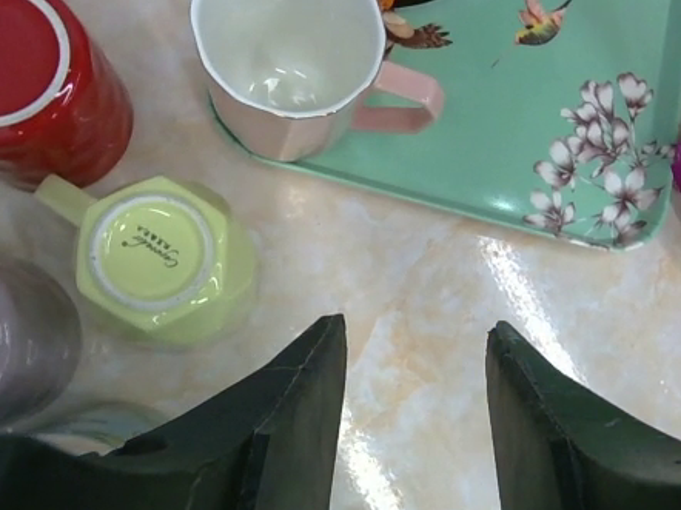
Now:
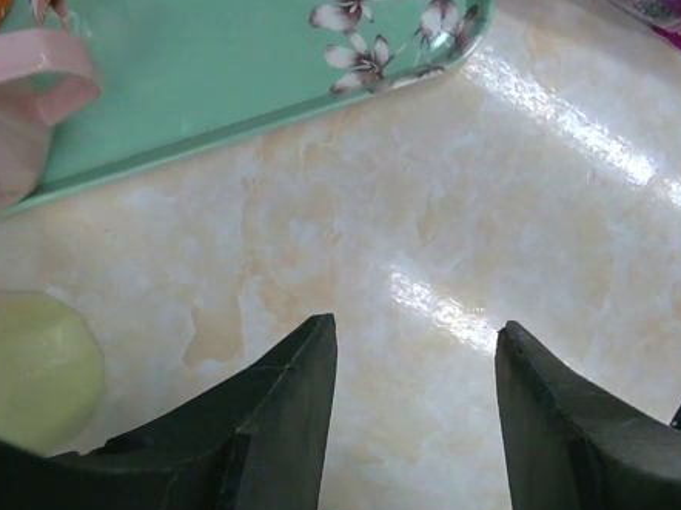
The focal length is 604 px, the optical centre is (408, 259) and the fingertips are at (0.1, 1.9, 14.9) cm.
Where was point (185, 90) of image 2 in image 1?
[429, 158]
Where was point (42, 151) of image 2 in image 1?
[328, 142]
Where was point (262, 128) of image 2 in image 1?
[463, 212]
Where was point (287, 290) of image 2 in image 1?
[413, 335]
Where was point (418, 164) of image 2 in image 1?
[550, 302]
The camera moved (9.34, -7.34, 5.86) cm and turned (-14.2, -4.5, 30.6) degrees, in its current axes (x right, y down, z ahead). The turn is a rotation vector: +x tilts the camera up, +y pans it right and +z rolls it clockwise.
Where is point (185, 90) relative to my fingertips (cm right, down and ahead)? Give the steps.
In image 1: (429, 158)
Lens distortion: small
Corrected for the turn = (429, 158) rotated by (14.2, 4.5, -30.6) degrees = (378, -8)
Shift in x = 378 − 185 = 193 px
Pixels from centre = 378 − 408 = -30 px
Depth = (focal length × move right − pixels from centre × move ahead) ÷ shift = (604 × 9.34 − (-30) × 5.86) ÷ 193 = (5641.36 − (-175.8)) ÷ 193 = 5817.16 ÷ 193 = 30.1 cm
Right of the camera ≈ -11.2 cm
Down from the camera ≈ -8.6 cm
Offset = (right, down, depth) − fingertips = (-11.2, -8.6, 30.1) − (0.1, 1.9, 14.9) = (-11.3, -10.5, 15.2) cm
Between the fingers? no
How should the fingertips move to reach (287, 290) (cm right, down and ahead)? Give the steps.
In image 1: (413, 335)
Lens distortion: small
Corrected for the turn = (413, 335) rotated by (14.2, 4.5, -30.6) degrees = (457, 166)
Shift in x = 457 − 287 = 170 px
Pixels from centre = 457 − 408 = 49 px
Depth = (focal length × move right − pixels from centre × move ahead) ÷ shift = (604 × 9.34 − 49 × 5.86) ÷ 170 = (5641.36 − 287.14) ÷ 170 = 5354.22 ÷ 170 = 31.5 cm
Right of the camera = (x − centre x) × depth ÷ focal length = (287 − 408) × 31.5 ÷ 604 = -6.3 cm
Down from the camera = (y − centre y) × depth ÷ focal length = (290 − 259) × 31.5 ÷ 604 = 1.6 cm
Offset = (right, down, depth) − fingertips = (-6.3, 1.6, 31.5) − (0.1, 1.9, 14.9) = (-6.4, -0.3, 16.6) cm
Between the fingers? no
